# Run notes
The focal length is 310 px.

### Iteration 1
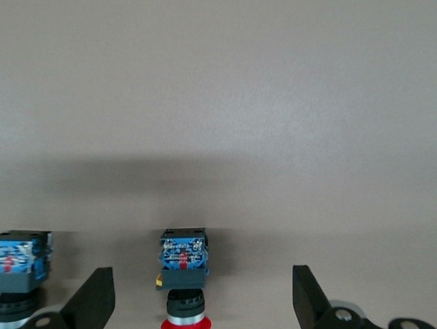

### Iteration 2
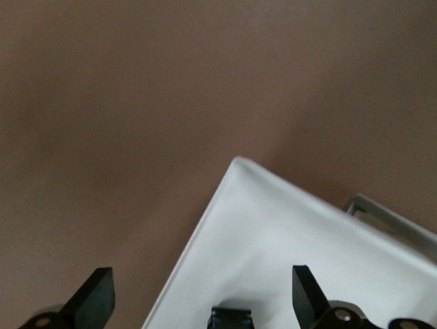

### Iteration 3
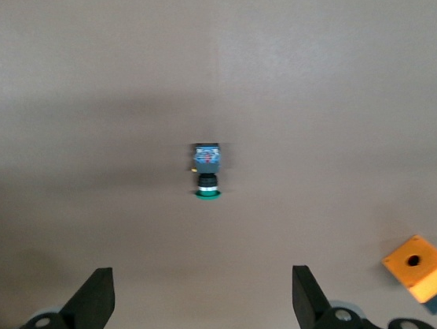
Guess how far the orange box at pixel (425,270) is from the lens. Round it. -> It's about 44 cm away.
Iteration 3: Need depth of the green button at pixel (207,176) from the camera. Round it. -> About 44 cm.
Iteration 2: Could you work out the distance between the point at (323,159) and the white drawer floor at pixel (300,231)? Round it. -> Close to 17 cm.
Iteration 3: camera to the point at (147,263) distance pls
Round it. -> Looks like 50 cm.
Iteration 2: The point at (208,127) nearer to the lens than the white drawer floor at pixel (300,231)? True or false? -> False
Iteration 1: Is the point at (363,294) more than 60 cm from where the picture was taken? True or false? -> False
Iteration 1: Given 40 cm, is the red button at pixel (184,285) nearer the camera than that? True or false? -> True
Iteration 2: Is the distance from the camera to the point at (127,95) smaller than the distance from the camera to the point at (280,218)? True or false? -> False
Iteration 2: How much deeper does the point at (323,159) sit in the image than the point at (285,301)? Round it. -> By about 12 cm.
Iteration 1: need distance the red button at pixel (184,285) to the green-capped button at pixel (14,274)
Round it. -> Somewhere around 13 cm.
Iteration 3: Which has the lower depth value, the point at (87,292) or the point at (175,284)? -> The point at (87,292) is nearer the lens.
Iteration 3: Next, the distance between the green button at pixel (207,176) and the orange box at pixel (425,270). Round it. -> That's roughly 35 cm.
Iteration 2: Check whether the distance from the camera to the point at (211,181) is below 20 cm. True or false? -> False
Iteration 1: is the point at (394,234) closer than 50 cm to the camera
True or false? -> True
